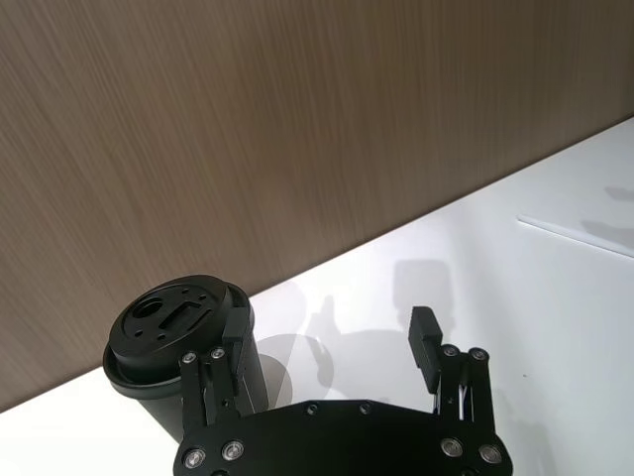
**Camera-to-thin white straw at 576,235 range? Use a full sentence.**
The distance between the camera and the thin white straw at 576,235 comes out to 37.7 centimetres.

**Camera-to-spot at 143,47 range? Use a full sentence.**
The distance between the camera and the spot at 143,47 comes out to 28.8 centimetres.

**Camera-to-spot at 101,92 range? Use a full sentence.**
The distance between the camera and the spot at 101,92 comes out to 28.7 centimetres.

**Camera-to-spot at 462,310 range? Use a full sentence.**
The distance between the camera and the spot at 462,310 comes out to 31.3 centimetres.

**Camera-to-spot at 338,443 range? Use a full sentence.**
The distance between the camera and the spot at 338,443 comes out to 11.3 centimetres.

